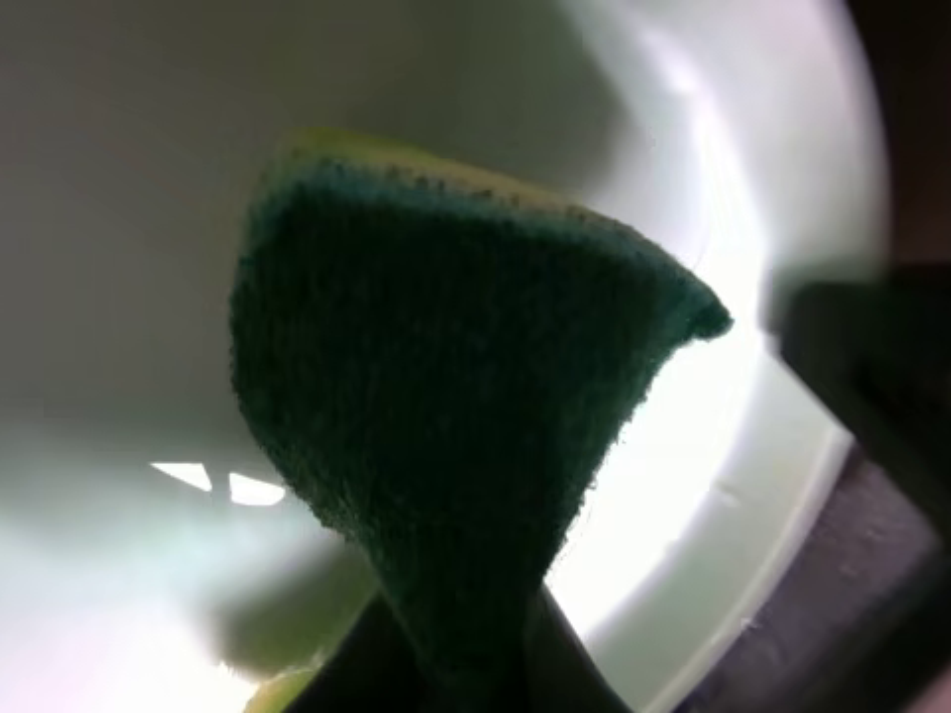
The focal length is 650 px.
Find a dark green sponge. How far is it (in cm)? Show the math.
Pixel: (456, 377)
Edge pixels: (232, 295), (585, 492)
Size in pixels = sqrt((585 - 232)^2 + (492 - 295)^2) = 404 px
Physical size: about 4.4 cm
Depth = focal length * physical size / size in pixels = 650 * 4.4 / 404 = 7.1 cm
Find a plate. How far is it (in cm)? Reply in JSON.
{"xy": [0, 218], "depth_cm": 7.0}
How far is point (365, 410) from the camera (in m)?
0.07
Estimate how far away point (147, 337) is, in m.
0.08
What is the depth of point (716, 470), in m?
0.14
